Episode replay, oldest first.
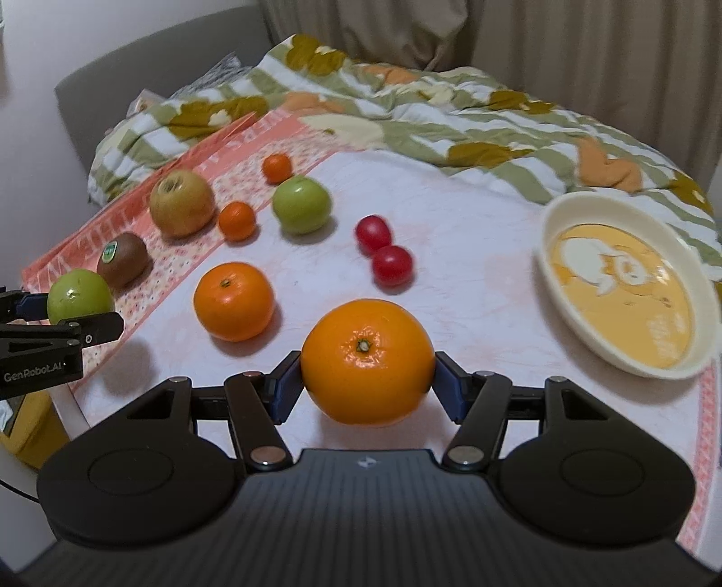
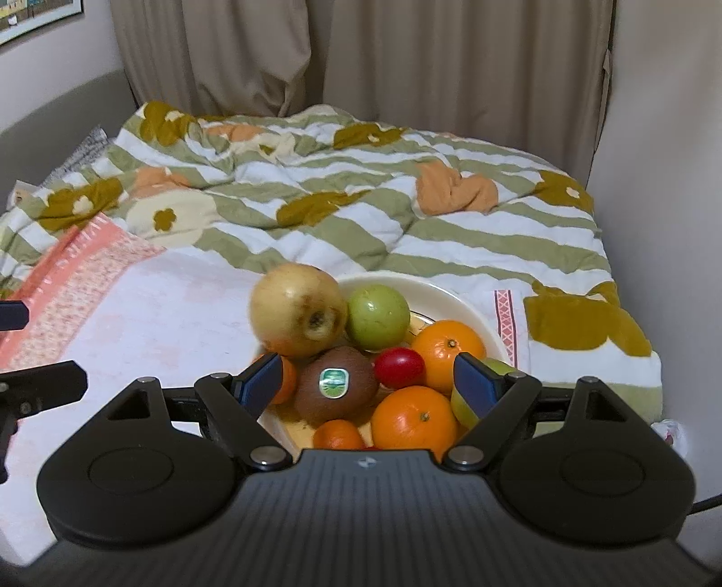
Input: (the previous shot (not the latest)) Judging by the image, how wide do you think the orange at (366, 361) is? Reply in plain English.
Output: Best guess: 5.1 cm.
